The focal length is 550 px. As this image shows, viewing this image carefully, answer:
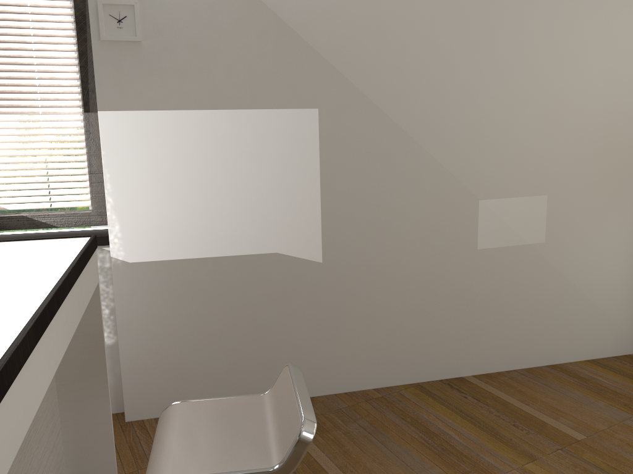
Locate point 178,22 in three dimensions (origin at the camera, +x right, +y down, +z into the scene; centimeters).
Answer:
(-66, -104, 265)

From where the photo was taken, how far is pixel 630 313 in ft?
12.1

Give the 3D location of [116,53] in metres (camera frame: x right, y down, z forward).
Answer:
(-0.95, -0.87, 2.61)

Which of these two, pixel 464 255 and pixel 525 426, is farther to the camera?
pixel 464 255

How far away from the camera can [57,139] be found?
2.89m

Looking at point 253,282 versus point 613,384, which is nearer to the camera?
point 253,282

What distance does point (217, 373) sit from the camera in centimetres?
304

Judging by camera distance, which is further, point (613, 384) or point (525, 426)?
point (613, 384)

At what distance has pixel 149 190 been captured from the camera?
2764mm

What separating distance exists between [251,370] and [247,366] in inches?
1.5

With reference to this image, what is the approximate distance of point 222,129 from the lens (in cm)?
280

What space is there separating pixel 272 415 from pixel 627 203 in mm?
2959

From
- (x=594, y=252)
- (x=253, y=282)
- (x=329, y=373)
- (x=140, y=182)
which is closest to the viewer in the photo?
(x=140, y=182)

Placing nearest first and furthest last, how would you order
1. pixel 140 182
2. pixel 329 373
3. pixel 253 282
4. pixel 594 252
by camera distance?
pixel 140 182 → pixel 253 282 → pixel 329 373 → pixel 594 252

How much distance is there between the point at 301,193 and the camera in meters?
2.96

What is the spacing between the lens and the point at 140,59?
264 centimetres

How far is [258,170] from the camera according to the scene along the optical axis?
9.45 ft

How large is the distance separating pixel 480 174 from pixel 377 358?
49.1 inches

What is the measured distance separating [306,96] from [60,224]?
1.48m

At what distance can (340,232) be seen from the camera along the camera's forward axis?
3063mm

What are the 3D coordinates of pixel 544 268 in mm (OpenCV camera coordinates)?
(1432, 196, 3445)

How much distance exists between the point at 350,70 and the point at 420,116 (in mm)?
476

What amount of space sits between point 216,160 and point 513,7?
1.86 m
